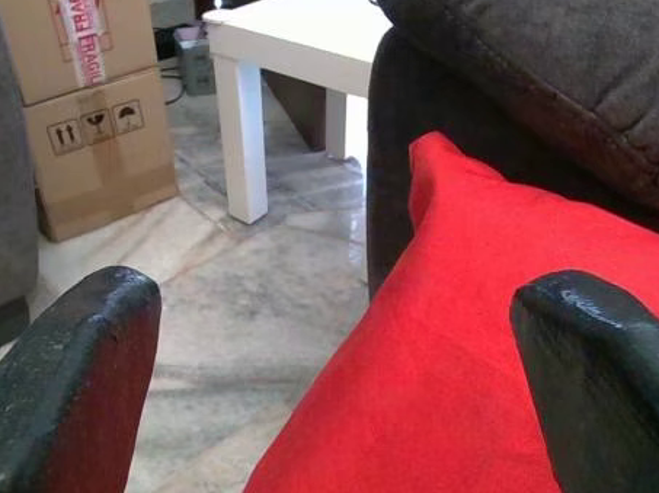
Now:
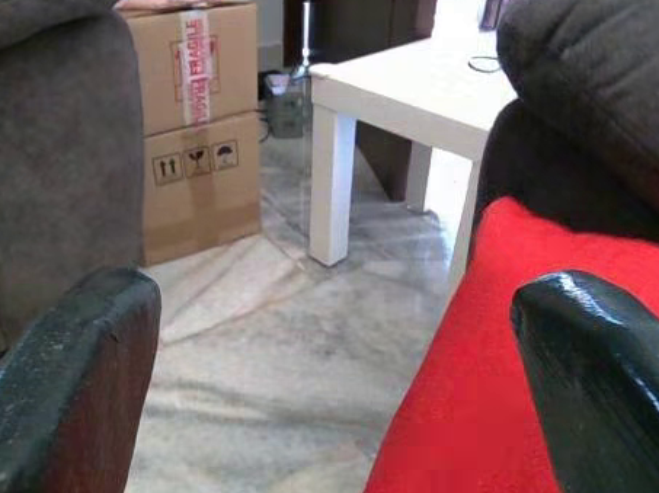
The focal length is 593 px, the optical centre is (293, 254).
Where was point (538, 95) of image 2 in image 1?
[406, 18]
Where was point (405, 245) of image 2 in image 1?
[327, 195]
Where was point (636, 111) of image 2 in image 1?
[499, 25]
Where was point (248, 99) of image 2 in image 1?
[145, 55]
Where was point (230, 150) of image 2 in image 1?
[133, 111]
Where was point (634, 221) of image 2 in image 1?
[510, 147]
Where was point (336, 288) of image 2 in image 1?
[259, 246]
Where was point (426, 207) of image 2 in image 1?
[347, 154]
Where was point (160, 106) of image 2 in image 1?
[46, 69]
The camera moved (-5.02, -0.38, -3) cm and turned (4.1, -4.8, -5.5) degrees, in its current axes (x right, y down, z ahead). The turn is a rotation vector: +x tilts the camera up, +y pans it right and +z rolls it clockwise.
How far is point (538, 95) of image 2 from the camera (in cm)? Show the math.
In image 1: (406, 18)
Lens distortion: small
With the camera's turn undone = (406, 18) rotated by (-4.1, 4.8, 5.5) degrees = (475, 76)
Shift in x = 475 − 538 = -63 px
Pixels from centre = 475 − 293 = 182 px
Depth = (focal length × move right − pixels from centre × move ahead) ÷ shift = (593 × (-5.02) − 182 × (-3)) ÷ (-63) = (-2976.86 − (-546)) ÷ (-63) = -2430.86 ÷ (-63) = 38.6 cm
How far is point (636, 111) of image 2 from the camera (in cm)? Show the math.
In image 1: (499, 25)
Lens distortion: small
With the camera's turn undone = (499, 25) rotated by (-4.1, 4.8, 5.5) degrees = (570, 89)
Shift in x = 570 − 636 = -66 px
Pixels from centre = 570 − 293 = 277 px
Depth = (focal length × move right − pixels from centre × move ahead) ÷ shift = (593 × (-5.02) − 277 × (-3)) ÷ (-66) = (-2976.86 − (-831)) ÷ (-66) = -2145.86 ÷ (-66) = 32.5 cm
